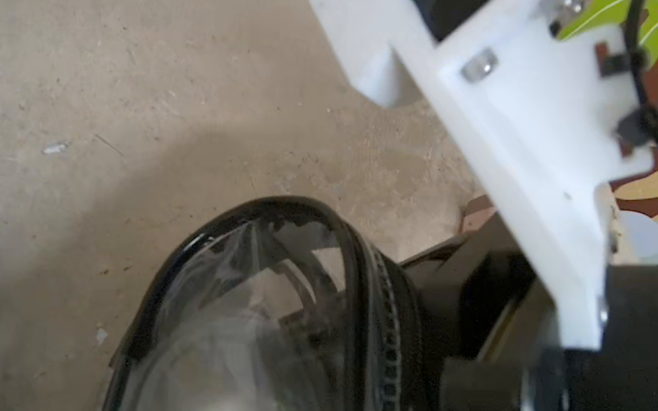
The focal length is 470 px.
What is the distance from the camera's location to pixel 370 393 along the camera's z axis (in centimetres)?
8.5

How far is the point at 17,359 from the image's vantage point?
5.46 inches

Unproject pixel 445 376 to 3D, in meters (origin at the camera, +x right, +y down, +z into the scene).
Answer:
(0.018, 0.025, 0.071)

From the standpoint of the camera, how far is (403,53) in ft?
0.308

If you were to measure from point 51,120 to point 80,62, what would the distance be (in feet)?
0.081

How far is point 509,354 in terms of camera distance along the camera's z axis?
0.232ft

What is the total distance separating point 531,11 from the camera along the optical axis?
0.089 m

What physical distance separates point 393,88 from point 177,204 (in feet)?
0.355

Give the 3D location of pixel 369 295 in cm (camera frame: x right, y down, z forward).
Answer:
(0.9, 1.7, 9.4)

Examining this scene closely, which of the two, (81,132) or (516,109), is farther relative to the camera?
(81,132)

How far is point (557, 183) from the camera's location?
0.311 feet

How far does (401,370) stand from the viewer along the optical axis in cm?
8.9

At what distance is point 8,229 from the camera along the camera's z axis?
0.147 metres

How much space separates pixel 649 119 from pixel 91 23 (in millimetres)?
185

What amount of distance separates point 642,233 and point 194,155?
507 millimetres

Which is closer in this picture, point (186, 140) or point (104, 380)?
point (104, 380)

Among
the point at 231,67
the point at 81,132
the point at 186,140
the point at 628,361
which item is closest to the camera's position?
the point at 628,361

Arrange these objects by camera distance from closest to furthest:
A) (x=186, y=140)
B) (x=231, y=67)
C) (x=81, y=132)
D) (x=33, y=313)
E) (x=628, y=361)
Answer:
(x=628, y=361) < (x=33, y=313) < (x=81, y=132) < (x=186, y=140) < (x=231, y=67)

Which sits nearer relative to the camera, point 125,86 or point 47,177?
point 47,177

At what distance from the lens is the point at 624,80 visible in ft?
0.295

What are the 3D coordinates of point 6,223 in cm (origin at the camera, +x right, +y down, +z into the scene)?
(-9.6, 0.5, 14.8)
